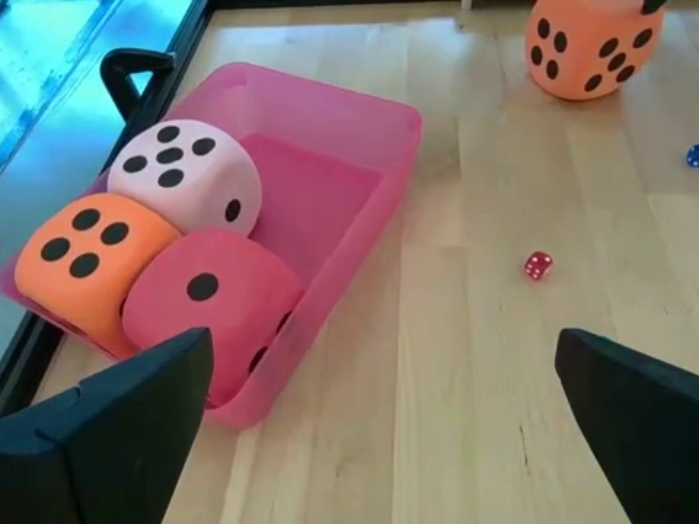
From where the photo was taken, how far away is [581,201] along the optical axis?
0.382 metres

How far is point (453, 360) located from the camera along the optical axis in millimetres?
309

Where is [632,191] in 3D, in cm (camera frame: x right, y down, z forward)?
(22.8, -5.7, 38.5)

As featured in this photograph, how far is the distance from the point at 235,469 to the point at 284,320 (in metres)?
0.099

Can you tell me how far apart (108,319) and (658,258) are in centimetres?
36.9

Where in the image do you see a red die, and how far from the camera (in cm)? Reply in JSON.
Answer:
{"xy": [216, 299], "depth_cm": 24.0}

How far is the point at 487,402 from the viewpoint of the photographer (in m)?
0.291

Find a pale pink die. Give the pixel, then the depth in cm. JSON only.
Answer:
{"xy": [187, 172], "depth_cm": 29.1}

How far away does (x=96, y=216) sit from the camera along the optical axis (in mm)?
274

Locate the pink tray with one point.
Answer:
[369,197]

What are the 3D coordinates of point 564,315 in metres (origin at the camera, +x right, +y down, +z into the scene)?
(0.146, 0.036, 0.324)

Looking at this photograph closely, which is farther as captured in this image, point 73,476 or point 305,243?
point 305,243

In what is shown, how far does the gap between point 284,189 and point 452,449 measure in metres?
0.241

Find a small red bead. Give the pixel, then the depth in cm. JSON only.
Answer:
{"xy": [538, 265], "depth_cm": 32.9}

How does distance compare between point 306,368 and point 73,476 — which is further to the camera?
point 306,368

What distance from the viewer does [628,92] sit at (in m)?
0.455

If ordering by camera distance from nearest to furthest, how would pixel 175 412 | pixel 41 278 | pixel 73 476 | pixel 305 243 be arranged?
1. pixel 73 476
2. pixel 175 412
3. pixel 41 278
4. pixel 305 243

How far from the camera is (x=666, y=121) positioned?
429 millimetres

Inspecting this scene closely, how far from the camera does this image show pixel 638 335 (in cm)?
31.1

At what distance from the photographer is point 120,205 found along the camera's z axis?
0.907 ft

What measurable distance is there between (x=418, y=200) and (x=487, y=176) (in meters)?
0.063
